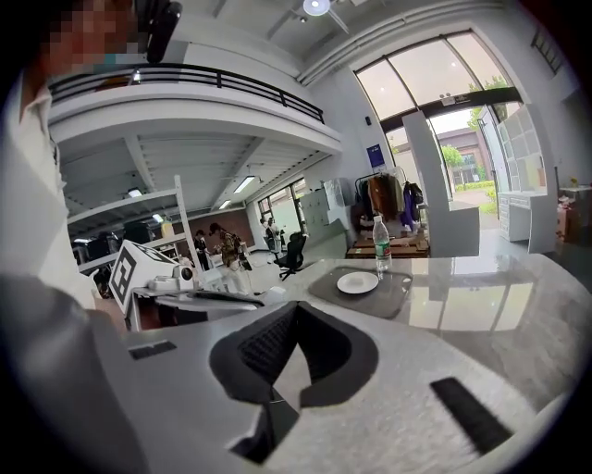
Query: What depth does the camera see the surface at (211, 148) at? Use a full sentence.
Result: The distance between the lens and the surface at (211, 148) is 2.07 m.
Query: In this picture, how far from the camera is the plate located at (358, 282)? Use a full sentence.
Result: The plate located at (358, 282) sits 0.49 m from the camera.
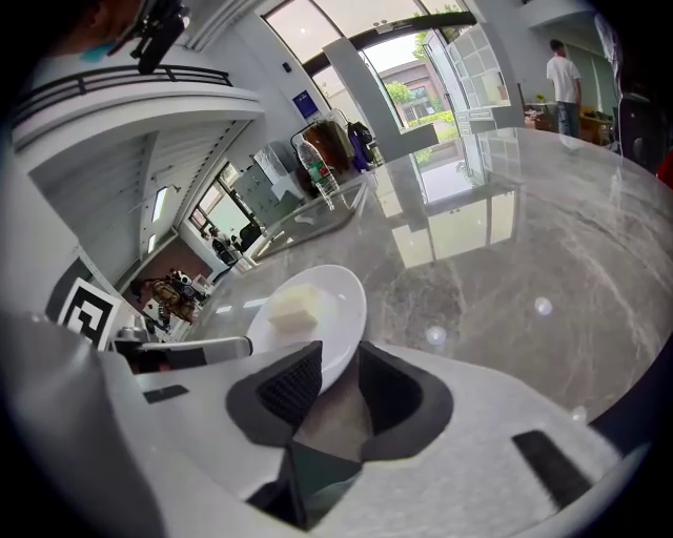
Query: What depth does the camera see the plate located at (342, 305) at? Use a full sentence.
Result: The distance between the lens and the plate located at (342, 305) is 0.15 m.
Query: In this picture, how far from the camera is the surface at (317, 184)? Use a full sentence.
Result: The surface at (317, 184) sits 0.50 m from the camera.
